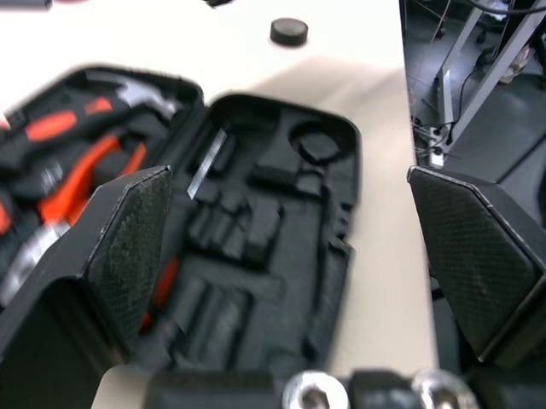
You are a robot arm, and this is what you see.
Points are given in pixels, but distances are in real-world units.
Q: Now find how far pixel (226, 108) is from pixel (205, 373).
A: ~276 mm
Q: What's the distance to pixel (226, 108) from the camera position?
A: ~302 mm
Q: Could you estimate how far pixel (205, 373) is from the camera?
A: ~51 mm
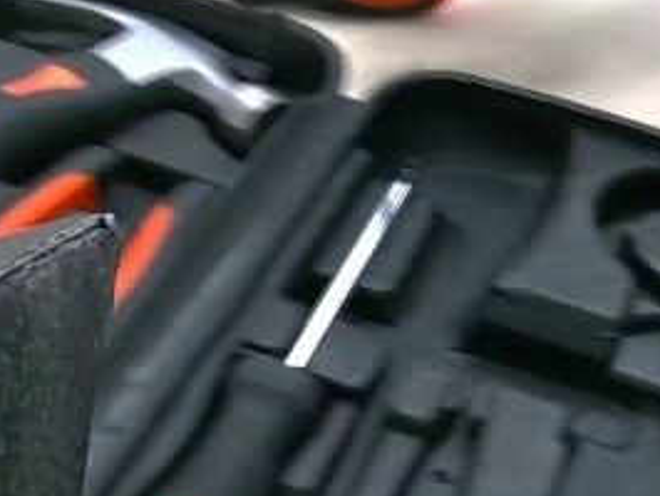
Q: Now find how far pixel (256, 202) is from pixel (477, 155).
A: ~80 mm
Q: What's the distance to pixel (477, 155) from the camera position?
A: ~308 mm
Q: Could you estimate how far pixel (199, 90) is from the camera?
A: ~295 mm
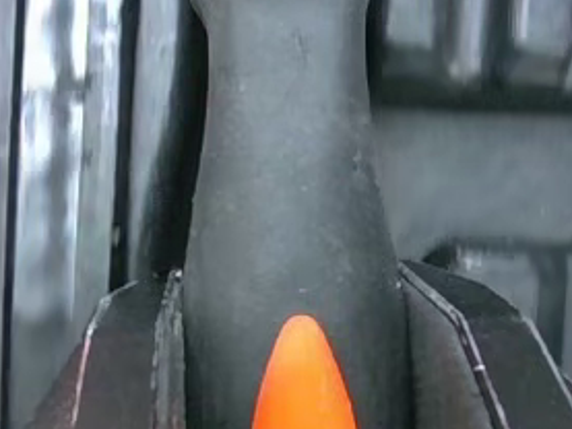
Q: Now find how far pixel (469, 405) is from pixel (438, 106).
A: ~50 mm
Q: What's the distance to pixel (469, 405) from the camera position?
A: ~67 mm
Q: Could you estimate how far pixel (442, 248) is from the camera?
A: ~107 mm
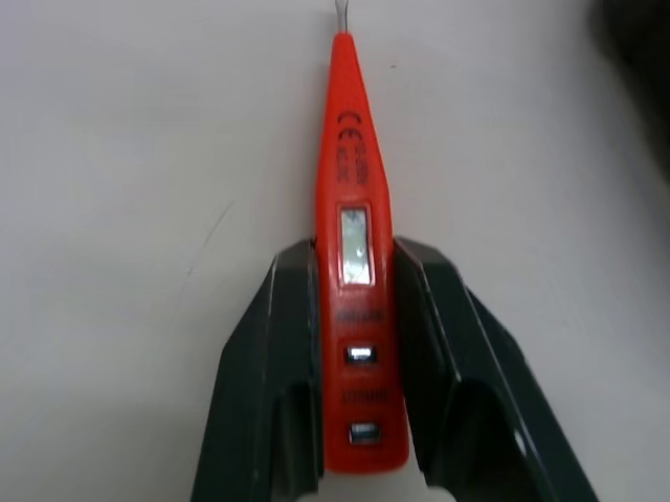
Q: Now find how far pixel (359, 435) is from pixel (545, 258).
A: ~73 mm
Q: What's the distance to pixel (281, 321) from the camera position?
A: ~65 mm
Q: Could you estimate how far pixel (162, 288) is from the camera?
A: ~114 mm
